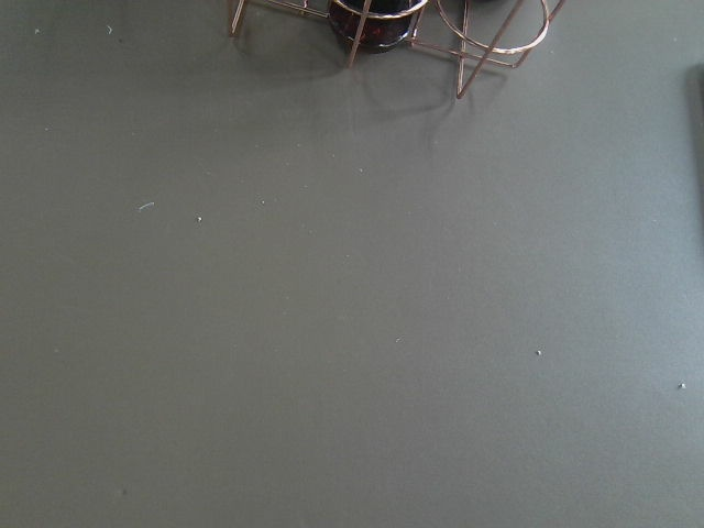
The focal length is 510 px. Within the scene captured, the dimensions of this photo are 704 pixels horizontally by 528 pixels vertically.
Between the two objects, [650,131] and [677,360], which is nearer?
[677,360]

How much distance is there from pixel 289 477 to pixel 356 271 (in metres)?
0.133

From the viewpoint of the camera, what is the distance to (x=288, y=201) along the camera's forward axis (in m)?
0.346

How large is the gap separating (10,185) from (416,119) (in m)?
0.275

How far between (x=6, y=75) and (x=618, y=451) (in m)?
0.474

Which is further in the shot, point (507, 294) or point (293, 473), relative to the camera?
point (507, 294)

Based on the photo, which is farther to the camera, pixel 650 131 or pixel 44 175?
pixel 650 131

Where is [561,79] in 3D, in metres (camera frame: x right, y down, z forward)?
(0.175, -0.157, 0.428)

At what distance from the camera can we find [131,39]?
0.358 m

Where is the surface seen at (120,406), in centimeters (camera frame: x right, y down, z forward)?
(-13.1, 7.9, 28.8)

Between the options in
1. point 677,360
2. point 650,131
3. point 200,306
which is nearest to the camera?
point 200,306

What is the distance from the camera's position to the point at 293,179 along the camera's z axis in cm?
35.1

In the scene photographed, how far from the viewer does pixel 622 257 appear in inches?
15.25

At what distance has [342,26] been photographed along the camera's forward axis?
1.228ft

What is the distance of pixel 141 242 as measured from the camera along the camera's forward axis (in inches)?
12.51

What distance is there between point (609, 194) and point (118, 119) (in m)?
0.366

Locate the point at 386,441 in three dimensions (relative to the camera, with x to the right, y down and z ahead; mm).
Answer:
(21, 107, 312)

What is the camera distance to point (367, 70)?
391mm

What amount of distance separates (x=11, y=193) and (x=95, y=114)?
0.235 feet

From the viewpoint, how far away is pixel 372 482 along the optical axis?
30.3 centimetres

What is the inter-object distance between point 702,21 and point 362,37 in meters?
0.357

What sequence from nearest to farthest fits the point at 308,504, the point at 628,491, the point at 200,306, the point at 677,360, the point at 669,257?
the point at 308,504 → the point at 200,306 → the point at 628,491 → the point at 677,360 → the point at 669,257

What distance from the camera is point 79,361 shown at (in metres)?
0.291
